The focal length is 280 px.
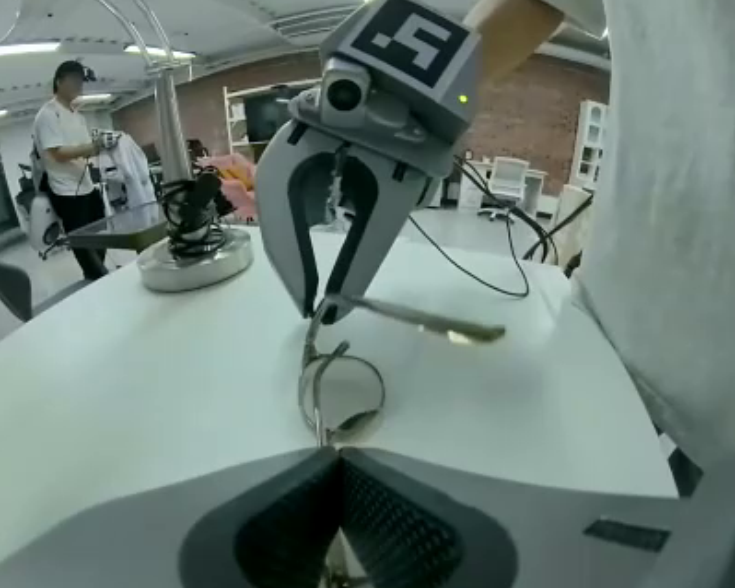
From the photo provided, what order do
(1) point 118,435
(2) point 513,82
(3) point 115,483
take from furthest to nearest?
(2) point 513,82 > (1) point 118,435 > (3) point 115,483

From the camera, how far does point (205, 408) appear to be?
0.490ft

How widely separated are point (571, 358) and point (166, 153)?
1.452 feet

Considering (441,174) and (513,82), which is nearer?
(441,174)

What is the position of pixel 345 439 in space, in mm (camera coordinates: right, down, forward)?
(-11, 81, 143)

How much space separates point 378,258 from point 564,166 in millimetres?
5083

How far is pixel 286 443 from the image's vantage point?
5.38 inches

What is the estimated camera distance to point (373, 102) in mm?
141

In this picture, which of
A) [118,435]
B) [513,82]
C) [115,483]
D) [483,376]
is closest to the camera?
[115,483]

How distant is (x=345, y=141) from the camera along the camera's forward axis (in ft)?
0.496

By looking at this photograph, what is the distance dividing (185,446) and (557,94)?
5.374 meters

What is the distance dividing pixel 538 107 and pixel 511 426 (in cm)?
507.1

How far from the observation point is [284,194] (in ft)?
0.450

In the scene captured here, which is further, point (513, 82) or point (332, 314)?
point (513, 82)

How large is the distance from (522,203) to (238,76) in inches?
190.44

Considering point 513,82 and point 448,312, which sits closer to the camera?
point 448,312

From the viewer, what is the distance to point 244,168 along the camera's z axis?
110.84 inches

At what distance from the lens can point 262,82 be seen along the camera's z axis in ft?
11.974

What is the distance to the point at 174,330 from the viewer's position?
0.693ft

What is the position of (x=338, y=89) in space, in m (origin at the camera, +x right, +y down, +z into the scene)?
(-0.013, -0.108, 0.127)

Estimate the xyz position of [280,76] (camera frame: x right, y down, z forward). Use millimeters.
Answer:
(-1268, -3463, 3627)

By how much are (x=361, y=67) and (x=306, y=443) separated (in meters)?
0.205

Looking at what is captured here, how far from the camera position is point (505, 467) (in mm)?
131
